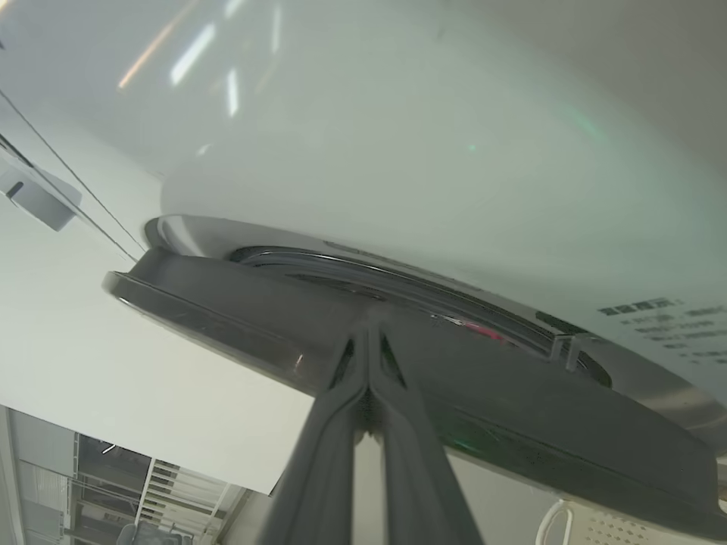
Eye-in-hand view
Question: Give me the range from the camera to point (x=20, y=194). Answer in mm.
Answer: 240

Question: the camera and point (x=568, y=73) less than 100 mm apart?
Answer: Yep

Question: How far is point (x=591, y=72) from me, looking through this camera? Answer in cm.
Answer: 6.3

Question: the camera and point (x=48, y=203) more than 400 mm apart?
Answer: Nope

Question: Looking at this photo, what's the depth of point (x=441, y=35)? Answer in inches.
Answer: 2.6

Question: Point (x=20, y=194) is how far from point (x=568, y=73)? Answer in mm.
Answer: 315

